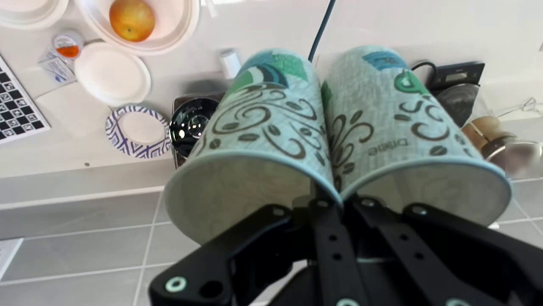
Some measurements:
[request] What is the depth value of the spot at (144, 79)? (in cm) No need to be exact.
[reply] 69 cm
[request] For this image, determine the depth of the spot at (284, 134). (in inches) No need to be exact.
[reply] 5 in
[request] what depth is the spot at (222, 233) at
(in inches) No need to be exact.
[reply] 4 in
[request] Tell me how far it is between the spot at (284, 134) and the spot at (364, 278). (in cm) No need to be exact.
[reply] 7 cm
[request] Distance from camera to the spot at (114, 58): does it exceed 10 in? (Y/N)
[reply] Y
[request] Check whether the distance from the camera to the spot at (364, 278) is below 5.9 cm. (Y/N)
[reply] N
